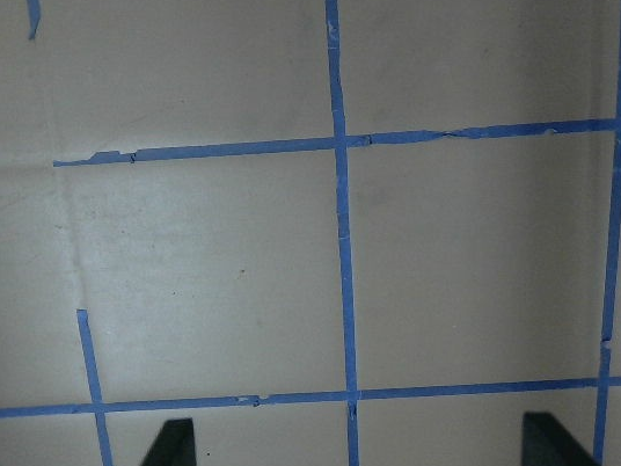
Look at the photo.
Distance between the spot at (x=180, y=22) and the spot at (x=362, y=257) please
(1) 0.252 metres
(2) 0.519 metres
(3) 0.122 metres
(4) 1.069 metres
(1) 0.252 metres
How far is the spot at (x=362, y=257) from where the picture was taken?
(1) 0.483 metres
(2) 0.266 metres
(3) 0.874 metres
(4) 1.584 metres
(1) 0.483 metres
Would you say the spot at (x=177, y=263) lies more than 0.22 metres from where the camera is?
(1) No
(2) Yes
(2) Yes
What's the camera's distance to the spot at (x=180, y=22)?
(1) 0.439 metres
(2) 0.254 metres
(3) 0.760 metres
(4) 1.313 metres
(1) 0.439 metres
